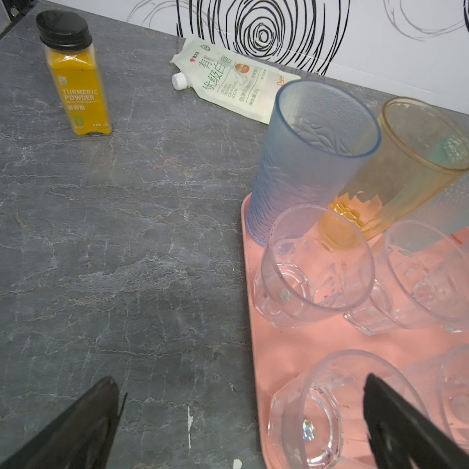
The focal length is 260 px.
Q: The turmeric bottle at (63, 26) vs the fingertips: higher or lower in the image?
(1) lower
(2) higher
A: (2)
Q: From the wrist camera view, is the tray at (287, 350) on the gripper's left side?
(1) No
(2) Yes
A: (1)
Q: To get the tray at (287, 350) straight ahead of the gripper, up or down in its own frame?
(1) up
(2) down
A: (2)
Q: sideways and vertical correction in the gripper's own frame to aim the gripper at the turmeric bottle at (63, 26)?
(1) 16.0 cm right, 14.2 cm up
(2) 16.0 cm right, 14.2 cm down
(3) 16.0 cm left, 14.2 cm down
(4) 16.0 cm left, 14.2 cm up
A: (4)
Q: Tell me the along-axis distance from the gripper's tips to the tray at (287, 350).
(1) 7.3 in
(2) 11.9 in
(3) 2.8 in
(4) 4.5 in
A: (4)
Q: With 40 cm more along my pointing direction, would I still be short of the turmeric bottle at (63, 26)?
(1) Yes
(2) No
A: (2)
